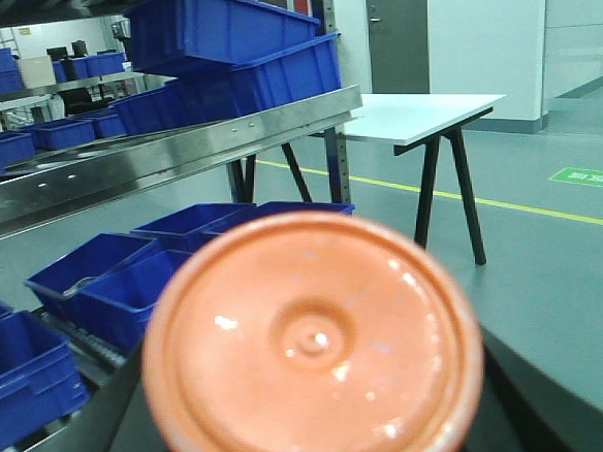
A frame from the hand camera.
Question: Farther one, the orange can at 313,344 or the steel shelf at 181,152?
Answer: steel shelf

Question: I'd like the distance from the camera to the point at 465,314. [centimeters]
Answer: 8.5

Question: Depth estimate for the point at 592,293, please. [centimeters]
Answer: 176.4

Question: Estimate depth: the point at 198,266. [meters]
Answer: 0.089

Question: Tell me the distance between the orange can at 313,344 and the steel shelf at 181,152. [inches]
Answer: 45.2

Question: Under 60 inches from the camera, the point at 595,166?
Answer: No.

